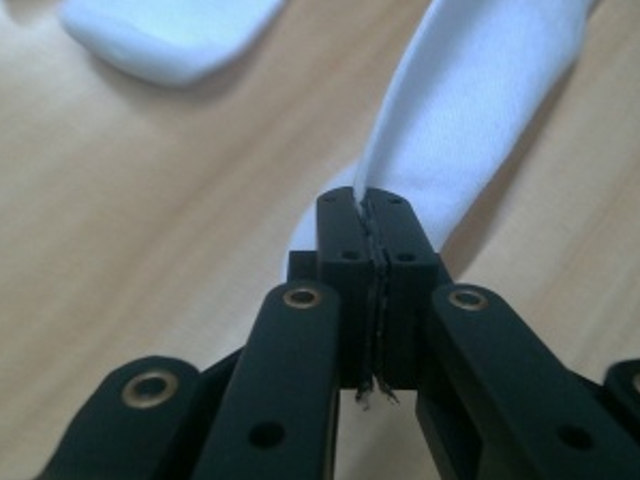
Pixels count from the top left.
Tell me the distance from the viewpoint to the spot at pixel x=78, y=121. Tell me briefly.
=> That's 17.4 centimetres.
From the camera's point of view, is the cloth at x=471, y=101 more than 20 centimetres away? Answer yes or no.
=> No.
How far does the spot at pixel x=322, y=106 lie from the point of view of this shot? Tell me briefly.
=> The camera is 16.6 centimetres from the spot at pixel x=322, y=106.
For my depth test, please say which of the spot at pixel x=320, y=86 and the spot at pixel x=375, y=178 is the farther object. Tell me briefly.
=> The spot at pixel x=320, y=86, I'd say.
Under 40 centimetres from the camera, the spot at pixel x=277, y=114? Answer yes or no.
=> Yes.
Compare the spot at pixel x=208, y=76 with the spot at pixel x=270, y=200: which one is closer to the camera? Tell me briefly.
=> That would be the spot at pixel x=270, y=200.
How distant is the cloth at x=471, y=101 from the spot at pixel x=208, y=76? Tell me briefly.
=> Approximately 10.1 centimetres.
